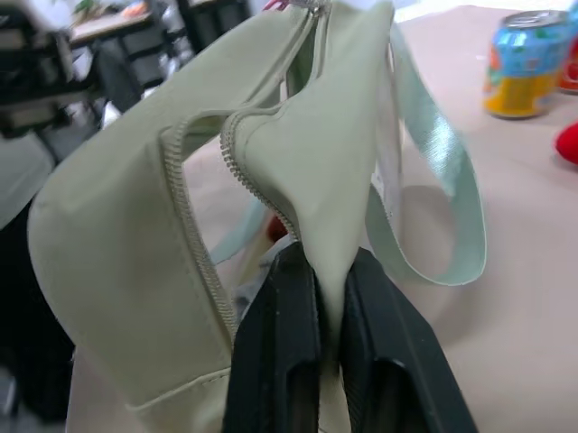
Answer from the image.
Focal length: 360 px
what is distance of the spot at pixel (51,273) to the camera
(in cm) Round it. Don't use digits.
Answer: Eight centimetres
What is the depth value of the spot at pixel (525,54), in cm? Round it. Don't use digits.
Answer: Thirty-two centimetres
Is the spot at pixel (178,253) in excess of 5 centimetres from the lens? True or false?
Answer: True
